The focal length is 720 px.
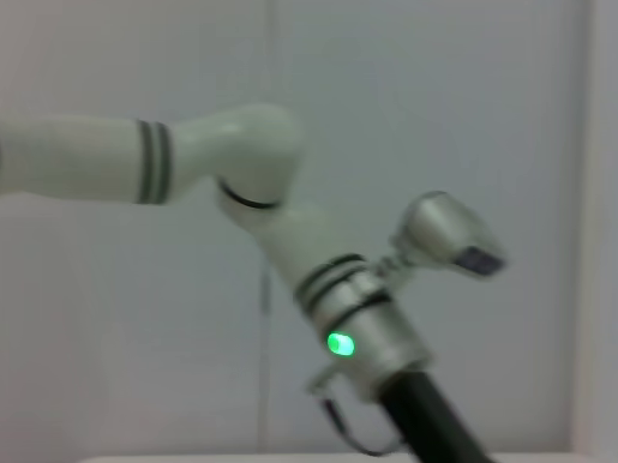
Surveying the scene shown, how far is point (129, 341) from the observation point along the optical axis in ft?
2.24

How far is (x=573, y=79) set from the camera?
29.48 inches

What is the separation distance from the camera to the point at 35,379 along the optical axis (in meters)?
0.67

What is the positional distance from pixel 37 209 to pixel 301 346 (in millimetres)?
279

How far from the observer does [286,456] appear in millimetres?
695

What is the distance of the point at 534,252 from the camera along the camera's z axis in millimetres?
752

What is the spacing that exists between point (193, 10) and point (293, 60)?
0.339 feet

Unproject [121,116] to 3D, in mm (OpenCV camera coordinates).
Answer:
(-173, -106, 672)

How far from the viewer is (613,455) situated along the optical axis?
0.71 meters

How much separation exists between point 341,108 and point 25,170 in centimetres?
38.7

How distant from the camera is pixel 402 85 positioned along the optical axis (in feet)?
2.36

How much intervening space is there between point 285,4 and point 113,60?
170 millimetres

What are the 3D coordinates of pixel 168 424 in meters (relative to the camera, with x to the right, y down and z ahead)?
(-0.133, 0.183, 0.693)

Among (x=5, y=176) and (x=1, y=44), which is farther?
(x=1, y=44)

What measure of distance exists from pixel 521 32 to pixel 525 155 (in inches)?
4.83

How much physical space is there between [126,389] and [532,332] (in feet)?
1.34

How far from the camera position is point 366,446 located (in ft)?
2.40

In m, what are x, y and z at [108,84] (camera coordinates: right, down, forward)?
(-0.184, -0.135, 0.669)

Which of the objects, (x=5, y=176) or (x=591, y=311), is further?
(x=591, y=311)

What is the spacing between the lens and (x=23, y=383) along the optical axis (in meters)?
0.67
